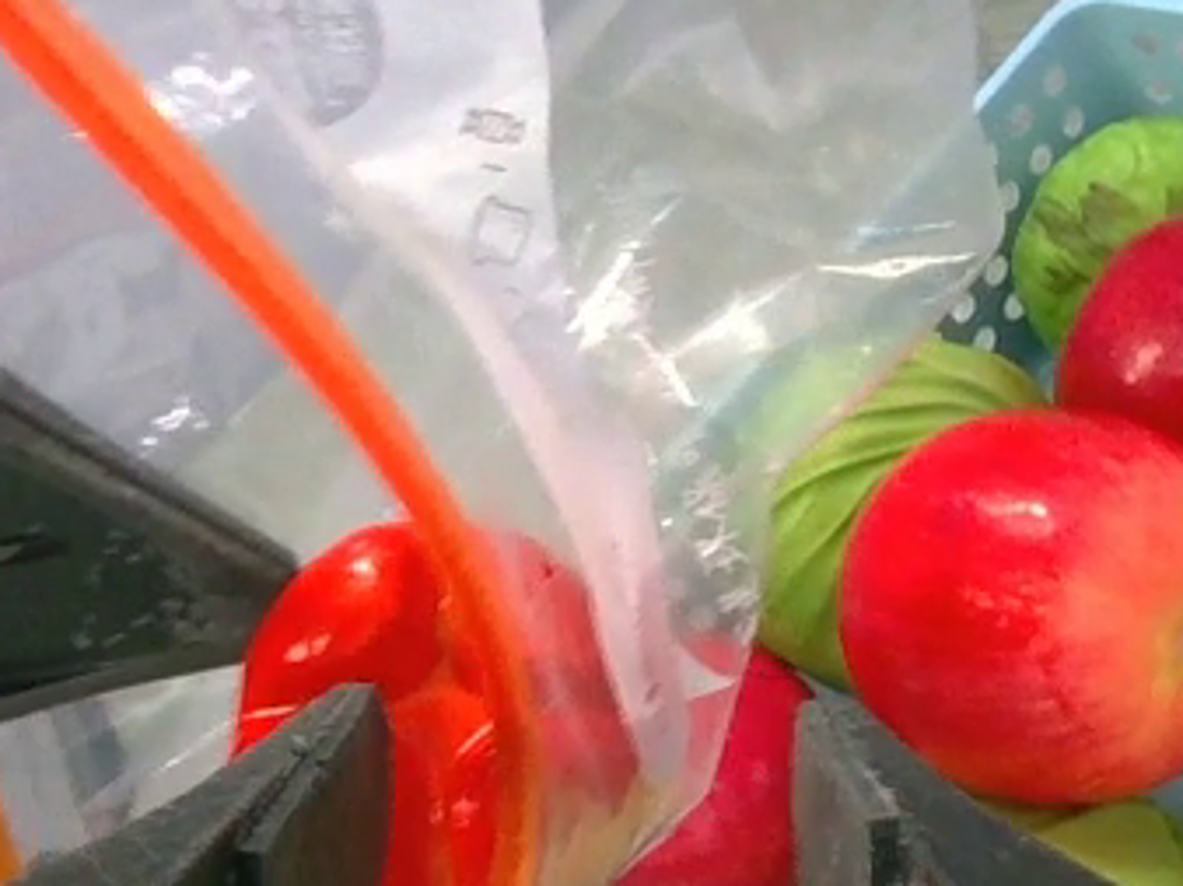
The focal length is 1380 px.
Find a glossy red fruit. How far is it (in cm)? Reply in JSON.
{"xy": [1051, 593], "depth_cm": 23.9}
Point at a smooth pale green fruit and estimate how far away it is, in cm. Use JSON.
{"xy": [1135, 173], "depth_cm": 34.8}
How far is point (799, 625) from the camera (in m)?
0.33
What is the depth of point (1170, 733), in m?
0.25
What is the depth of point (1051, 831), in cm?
26.4
